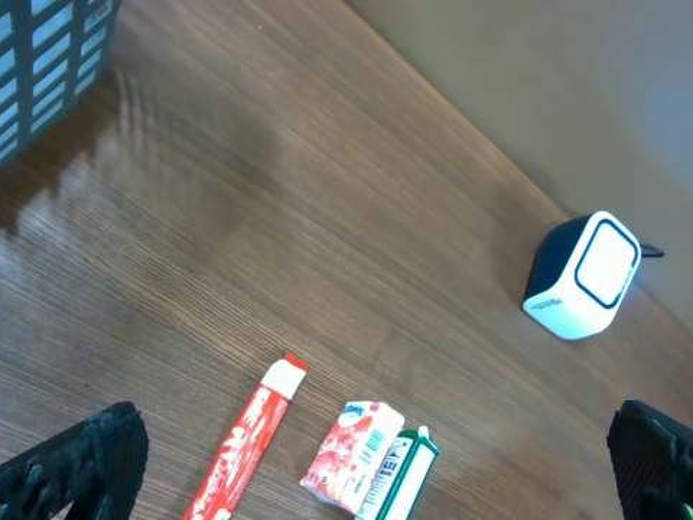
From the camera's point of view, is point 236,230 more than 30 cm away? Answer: yep
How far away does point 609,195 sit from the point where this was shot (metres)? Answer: The depth is 0.549 m.
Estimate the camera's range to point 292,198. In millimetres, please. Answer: Point 292,198 sits about 414 mm away.
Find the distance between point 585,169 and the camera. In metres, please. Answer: About 0.538 m from the camera.
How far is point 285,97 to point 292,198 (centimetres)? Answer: Just about 10.0 cm.
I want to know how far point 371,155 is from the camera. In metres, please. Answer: I'd estimate 0.468 m.
